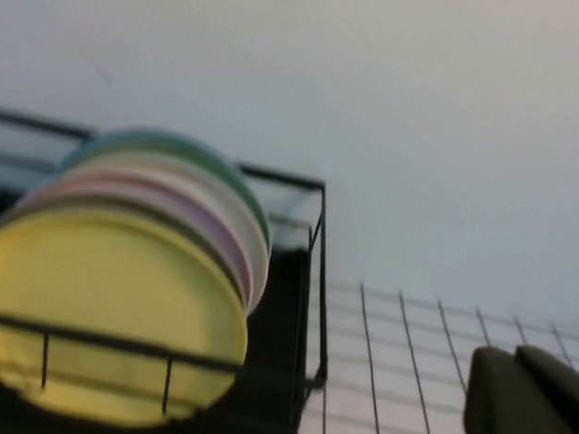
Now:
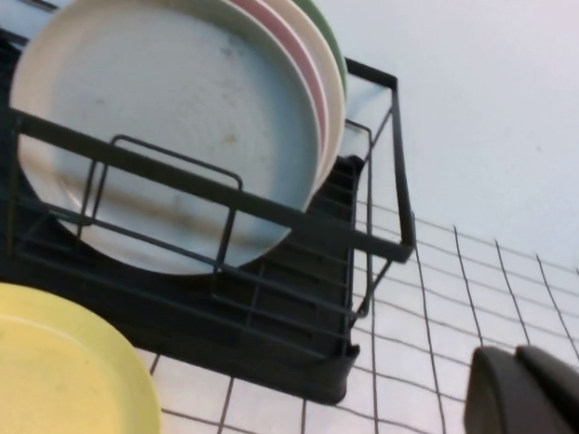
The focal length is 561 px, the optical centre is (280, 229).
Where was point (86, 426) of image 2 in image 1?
out of view
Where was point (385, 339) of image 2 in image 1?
[335, 421]
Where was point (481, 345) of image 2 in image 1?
[424, 413]
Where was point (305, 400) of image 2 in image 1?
out of view
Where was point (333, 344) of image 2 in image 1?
out of view
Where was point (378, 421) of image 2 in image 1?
out of view
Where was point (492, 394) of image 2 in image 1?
on the gripper
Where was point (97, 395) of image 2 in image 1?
out of view
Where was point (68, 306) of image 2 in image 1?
out of view
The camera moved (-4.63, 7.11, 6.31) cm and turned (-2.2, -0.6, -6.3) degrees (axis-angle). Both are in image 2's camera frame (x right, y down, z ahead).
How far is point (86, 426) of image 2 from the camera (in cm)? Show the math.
In image 1: out of view, so can't triangulate
Depth ≈ 31.5 cm
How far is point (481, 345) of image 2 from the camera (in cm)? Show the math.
In image 1: (424, 413)
Lens distortion: small
With the camera's turn undone = (424, 413) rotated by (2.2, 0.6, 6.3) degrees = (409, 405)
Parallax in x = 409 - 481 = -72 px
Pixels from centre = 409 - 280 = 129 px
Depth = (focal length × move right - pixels from centre × move ahead) / parallax = (561 × (-4.63) - 129 × 6.31) / (-72) = (-2597.43 - 813.99) / (-72) = -3411.42 / (-72) = 47.4 cm
